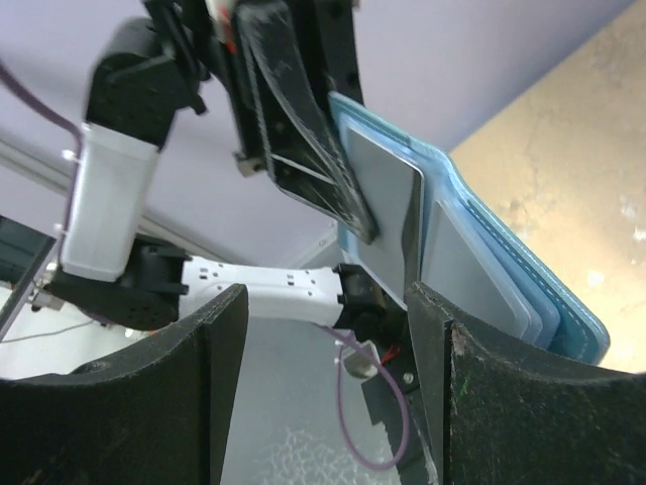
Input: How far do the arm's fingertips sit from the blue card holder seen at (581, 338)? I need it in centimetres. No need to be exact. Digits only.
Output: 8
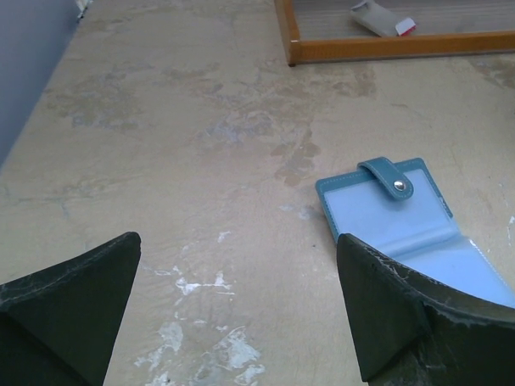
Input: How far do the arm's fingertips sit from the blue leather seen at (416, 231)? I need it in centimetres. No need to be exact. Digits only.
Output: 17
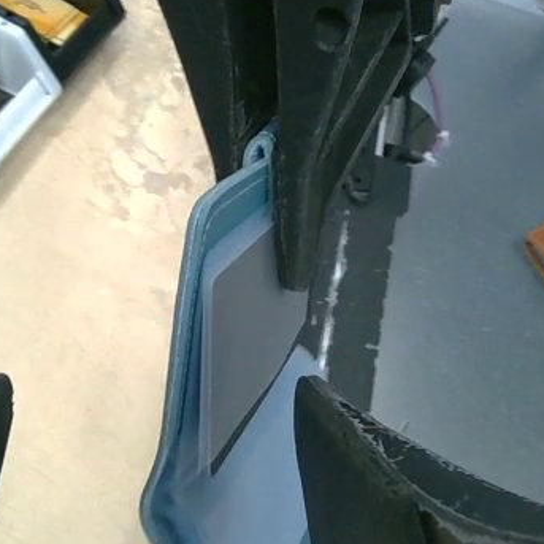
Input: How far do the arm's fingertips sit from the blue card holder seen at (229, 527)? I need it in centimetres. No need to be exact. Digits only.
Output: 5
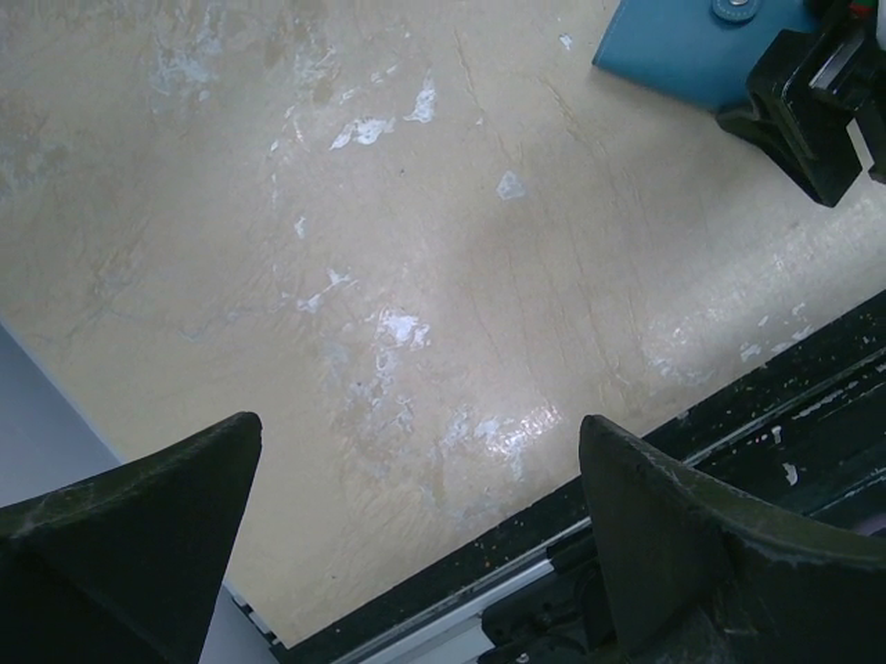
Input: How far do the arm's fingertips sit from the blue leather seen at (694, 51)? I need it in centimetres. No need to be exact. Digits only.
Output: 26
